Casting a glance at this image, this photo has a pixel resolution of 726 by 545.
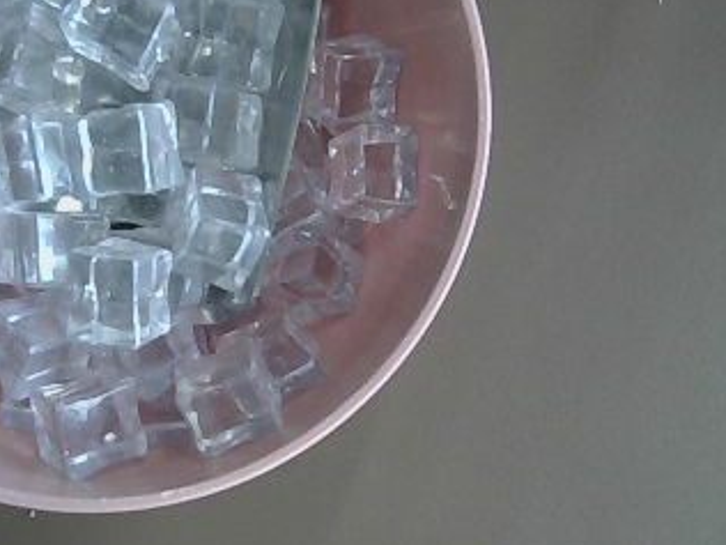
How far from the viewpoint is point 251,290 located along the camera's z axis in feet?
0.90

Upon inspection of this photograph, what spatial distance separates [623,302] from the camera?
36.6cm

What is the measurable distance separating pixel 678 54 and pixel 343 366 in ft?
0.57

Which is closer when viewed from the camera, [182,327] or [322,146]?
[182,327]

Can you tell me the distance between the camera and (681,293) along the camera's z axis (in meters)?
0.37

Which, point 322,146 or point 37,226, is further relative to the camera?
point 322,146

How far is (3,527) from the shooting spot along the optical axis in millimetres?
342

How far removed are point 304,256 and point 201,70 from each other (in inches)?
2.60

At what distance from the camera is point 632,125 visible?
0.37 m

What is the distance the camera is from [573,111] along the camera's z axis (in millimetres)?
369

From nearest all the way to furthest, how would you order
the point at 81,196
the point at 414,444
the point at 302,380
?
1. the point at 81,196
2. the point at 302,380
3. the point at 414,444

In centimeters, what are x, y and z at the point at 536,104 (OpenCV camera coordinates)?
(5.8, -5.6, 36.9)

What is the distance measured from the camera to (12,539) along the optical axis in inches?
13.47

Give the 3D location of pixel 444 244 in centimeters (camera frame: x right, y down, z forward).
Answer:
(2.0, -0.7, 27.4)

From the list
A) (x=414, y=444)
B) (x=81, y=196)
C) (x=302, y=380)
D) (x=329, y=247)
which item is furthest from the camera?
(x=414, y=444)

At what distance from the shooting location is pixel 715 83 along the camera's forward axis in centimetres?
37.5

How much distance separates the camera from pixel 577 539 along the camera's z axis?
0.36 m

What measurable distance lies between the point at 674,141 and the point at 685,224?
0.092 ft

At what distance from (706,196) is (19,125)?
0.747 feet

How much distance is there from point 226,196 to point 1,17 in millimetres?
75

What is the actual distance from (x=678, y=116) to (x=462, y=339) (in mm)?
105

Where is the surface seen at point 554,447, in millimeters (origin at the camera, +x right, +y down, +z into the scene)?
(63, 58, 360)

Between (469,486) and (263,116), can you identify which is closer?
(263,116)
